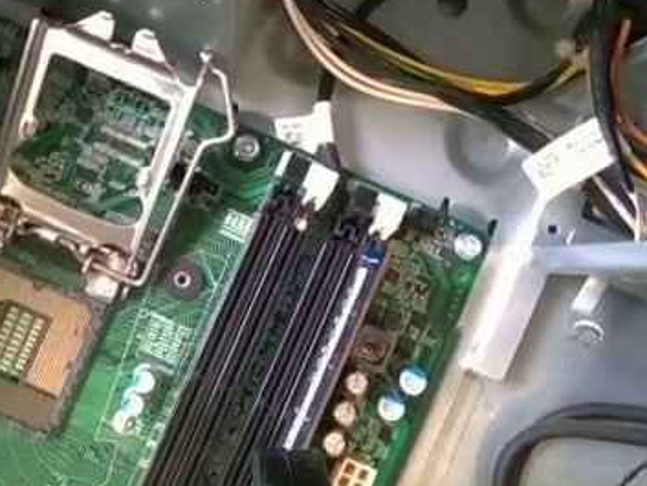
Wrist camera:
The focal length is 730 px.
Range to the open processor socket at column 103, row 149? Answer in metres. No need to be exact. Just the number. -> 0.21
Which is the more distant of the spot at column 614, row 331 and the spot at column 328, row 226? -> spot at column 614, row 331
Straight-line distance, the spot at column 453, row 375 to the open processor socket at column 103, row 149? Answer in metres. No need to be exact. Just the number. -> 0.13
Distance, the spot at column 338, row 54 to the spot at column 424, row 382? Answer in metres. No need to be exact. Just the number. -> 0.10
